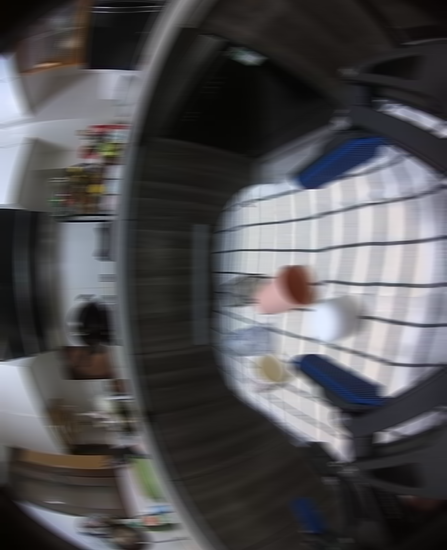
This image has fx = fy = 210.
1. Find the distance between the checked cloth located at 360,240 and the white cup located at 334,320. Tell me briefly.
My estimate is 5.0 inches.
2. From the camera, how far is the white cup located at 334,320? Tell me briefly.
I'd say 9.9 inches.
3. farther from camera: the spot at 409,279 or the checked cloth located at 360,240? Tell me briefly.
The checked cloth located at 360,240 sits farther back.
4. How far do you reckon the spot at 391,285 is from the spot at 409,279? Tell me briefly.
Somewhere around 1.2 inches.
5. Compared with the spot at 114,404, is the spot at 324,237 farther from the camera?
no
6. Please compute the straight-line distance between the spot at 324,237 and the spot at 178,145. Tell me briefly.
It comes to 34.3 inches.
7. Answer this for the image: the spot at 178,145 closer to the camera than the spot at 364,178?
no
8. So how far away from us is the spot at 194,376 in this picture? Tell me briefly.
Maybe 38.9 inches.
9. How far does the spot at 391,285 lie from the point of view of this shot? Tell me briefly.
9.2 inches or so.
